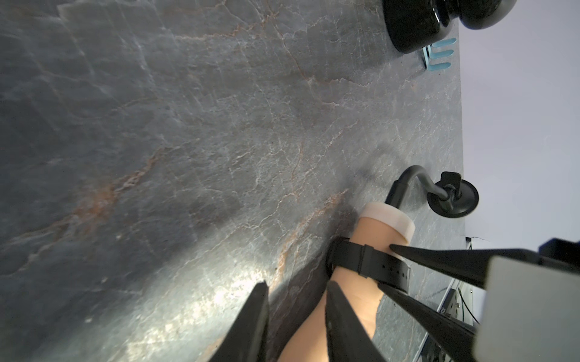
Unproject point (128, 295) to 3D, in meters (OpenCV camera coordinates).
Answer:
(-0.078, 0.052, 0.097)

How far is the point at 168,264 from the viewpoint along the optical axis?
0.107 metres

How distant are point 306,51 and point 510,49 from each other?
567 millimetres

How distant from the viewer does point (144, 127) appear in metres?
0.100

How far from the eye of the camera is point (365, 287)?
0.460 ft

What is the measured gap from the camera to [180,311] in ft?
0.365

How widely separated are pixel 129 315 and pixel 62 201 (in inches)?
2.24

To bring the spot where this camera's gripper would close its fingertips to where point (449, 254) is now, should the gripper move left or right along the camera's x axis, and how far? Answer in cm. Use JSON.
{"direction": "right", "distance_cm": 9.0}

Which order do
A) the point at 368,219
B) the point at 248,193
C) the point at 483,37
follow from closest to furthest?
the point at 248,193 < the point at 368,219 < the point at 483,37

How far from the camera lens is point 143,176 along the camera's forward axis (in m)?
0.100

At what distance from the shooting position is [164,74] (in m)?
0.105

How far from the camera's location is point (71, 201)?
0.084 metres

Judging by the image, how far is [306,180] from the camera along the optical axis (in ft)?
0.557

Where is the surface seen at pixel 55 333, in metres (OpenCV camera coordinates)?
(-0.096, 0.059, 0.082)

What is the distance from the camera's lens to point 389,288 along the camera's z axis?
0.143 meters

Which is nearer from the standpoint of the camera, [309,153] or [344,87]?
[309,153]

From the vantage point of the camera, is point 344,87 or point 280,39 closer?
point 280,39

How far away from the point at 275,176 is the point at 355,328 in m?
0.101

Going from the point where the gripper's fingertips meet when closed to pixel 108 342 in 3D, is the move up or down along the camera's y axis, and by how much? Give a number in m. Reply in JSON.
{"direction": "down", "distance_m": 0.020}

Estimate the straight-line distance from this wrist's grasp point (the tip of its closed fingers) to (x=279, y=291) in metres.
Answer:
0.066

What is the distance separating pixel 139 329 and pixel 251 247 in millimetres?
66

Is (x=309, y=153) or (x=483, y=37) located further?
(x=483, y=37)

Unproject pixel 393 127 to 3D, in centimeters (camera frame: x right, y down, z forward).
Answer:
(13.3, -6.3, 26.8)

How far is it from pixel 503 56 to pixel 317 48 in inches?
21.60

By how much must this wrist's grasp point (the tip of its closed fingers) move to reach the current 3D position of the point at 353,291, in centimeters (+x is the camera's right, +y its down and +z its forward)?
(4.1, 2.1, 4.3)

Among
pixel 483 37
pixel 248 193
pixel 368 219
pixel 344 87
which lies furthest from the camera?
pixel 483 37

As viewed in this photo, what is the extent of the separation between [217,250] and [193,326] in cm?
4.0
